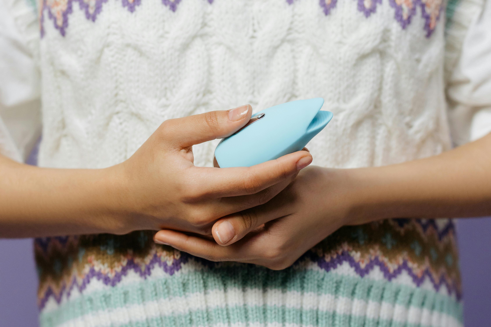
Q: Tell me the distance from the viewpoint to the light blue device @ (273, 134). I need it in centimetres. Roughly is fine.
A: 38 centimetres
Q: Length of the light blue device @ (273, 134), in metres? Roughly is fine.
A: 0.09 metres
